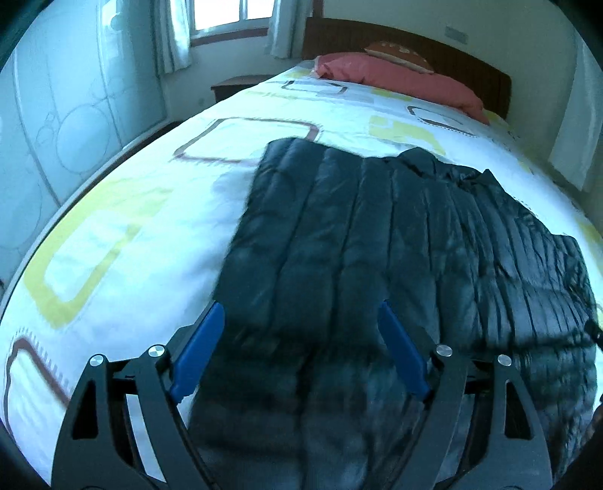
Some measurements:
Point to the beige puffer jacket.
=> Not in view
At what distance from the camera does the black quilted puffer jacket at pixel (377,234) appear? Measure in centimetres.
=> 16.9 cm
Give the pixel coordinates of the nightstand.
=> (241,83)
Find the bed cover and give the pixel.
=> (132,234)
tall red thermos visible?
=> No
